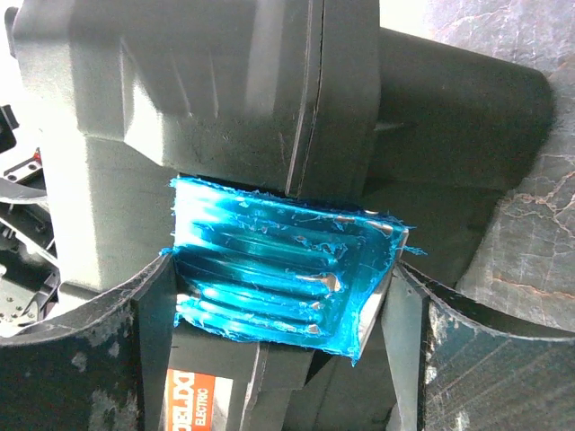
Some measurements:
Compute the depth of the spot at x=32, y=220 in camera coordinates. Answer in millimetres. 282 mm.
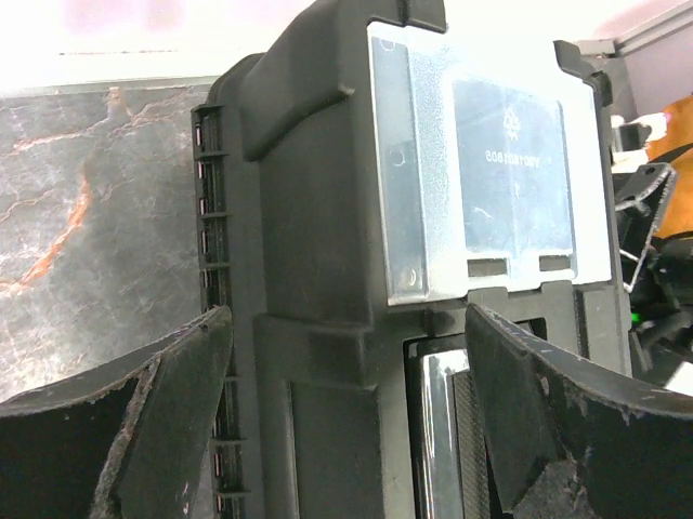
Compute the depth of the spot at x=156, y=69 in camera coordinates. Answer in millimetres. 306 mm.
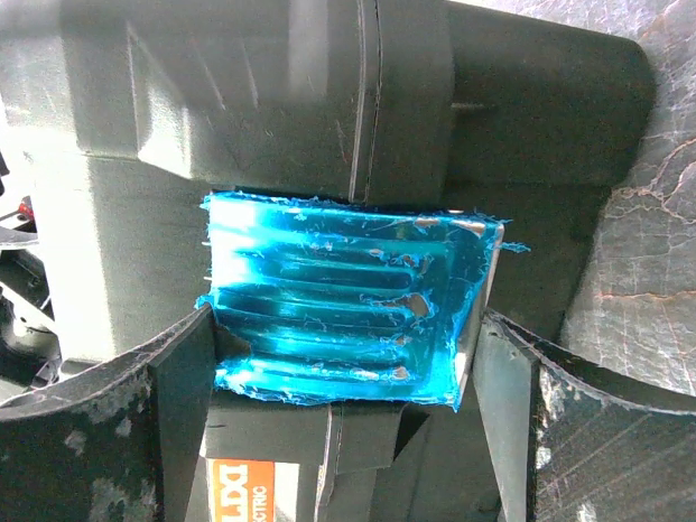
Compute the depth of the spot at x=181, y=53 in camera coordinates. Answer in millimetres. 113 mm.
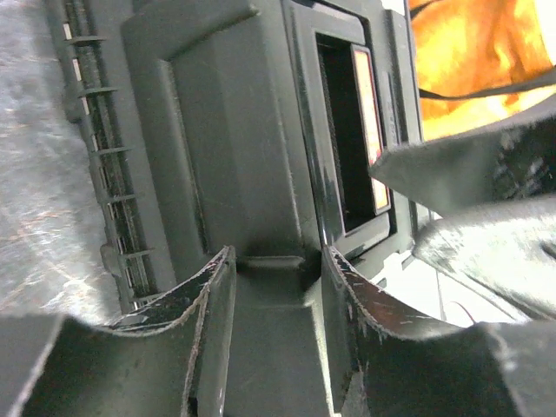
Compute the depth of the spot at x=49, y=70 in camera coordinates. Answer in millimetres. 252 mm.
